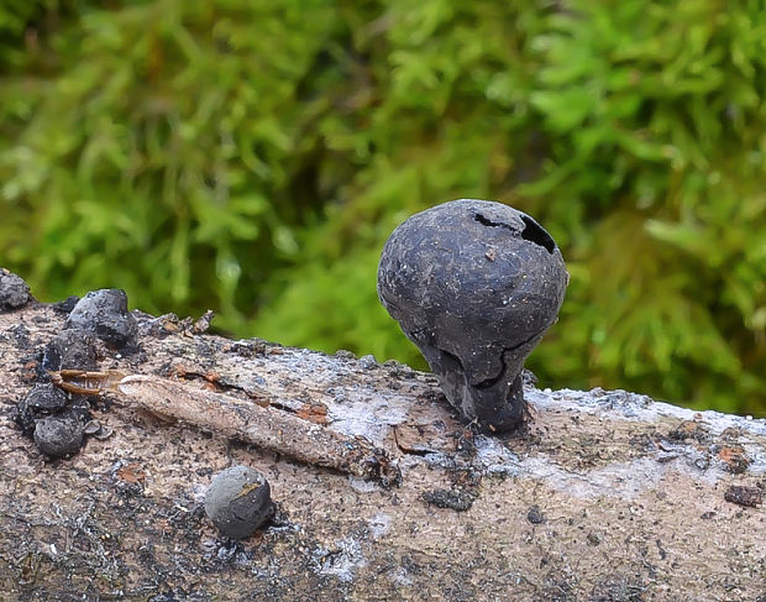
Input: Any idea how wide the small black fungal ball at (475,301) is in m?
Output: 0.015 m
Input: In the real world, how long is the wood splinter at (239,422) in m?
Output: 0.033 m
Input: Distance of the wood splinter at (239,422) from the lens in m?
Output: 0.113 m
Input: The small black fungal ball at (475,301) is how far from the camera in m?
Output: 0.106 m
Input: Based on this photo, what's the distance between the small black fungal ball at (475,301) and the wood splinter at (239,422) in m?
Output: 0.025 m
